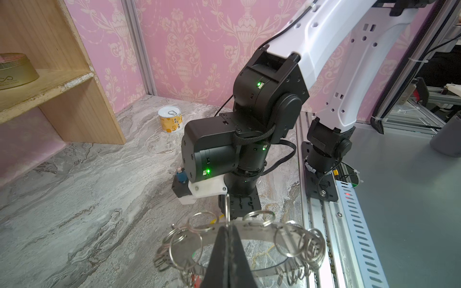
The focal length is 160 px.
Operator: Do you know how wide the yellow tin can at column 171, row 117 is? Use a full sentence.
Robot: The estimated width of the yellow tin can at column 171, row 117 is 2.8 inches.
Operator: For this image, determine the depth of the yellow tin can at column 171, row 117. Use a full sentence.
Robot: Measured from the camera, the yellow tin can at column 171, row 117 is 21.3 inches away.
